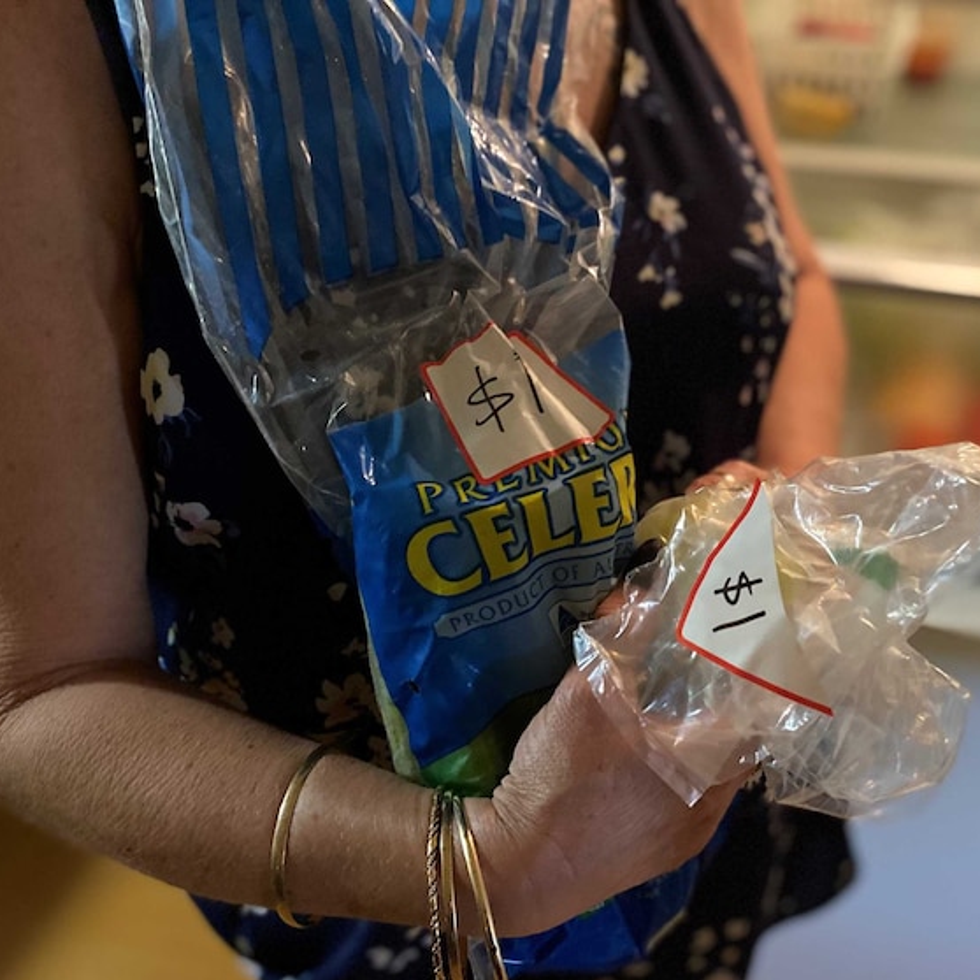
1. Checking: how far is the crinkled plastic wrap at pixel 801,627 from my camera right now? Roughly is fine. Reply in plain English.
Somewhere near 55 centimeters.
